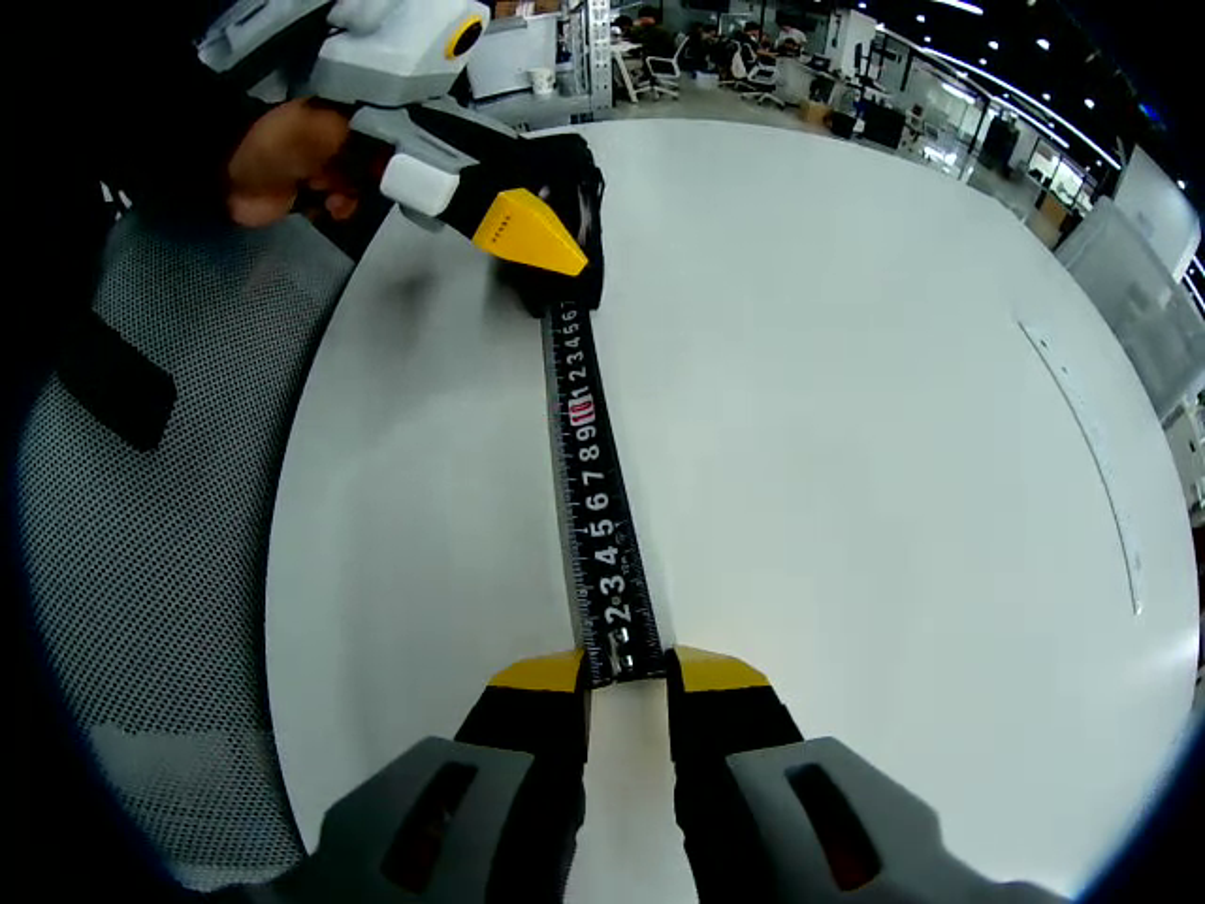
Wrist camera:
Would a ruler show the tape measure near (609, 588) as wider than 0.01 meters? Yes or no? Yes
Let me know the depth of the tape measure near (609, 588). Approx. 12.3 centimeters
